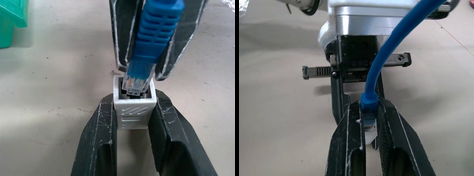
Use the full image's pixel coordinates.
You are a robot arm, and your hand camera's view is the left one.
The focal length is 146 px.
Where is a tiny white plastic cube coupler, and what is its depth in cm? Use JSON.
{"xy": [134, 112], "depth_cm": 7.7}
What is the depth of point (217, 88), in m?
0.11
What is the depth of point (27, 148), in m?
0.09
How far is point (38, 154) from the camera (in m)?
0.08
